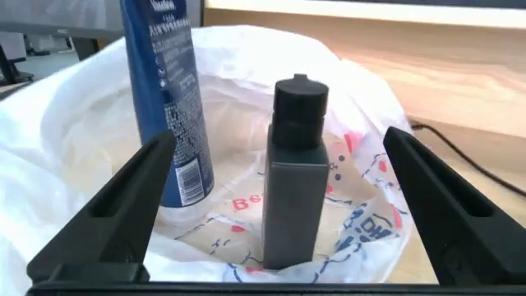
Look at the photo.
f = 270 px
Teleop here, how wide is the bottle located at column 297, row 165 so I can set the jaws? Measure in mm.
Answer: 34
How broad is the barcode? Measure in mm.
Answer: 18
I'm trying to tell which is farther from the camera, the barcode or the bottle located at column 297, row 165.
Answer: barcode
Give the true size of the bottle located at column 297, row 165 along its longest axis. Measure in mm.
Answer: 126
